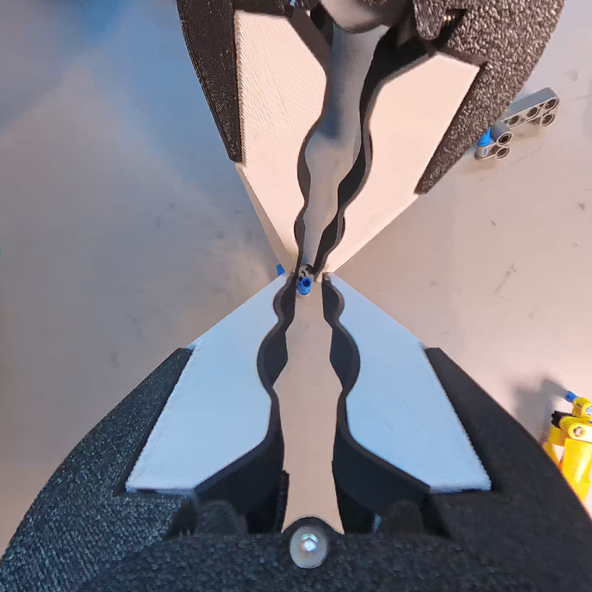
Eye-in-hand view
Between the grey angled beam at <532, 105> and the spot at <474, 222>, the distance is 0.055 metres.
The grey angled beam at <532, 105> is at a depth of 0.161 metres.
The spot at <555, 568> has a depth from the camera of 0.049 metres.
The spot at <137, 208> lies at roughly 0.194 metres from the camera.
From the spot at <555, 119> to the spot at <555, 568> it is 0.200 metres.
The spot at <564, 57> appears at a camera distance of 0.175 metres.
